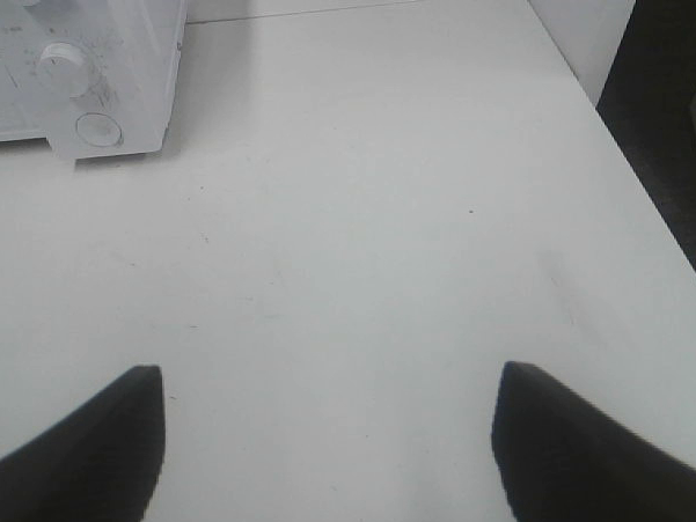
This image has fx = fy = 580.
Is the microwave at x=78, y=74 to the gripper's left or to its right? left
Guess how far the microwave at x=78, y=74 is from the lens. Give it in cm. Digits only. 43.5
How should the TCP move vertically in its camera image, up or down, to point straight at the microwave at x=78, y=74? up
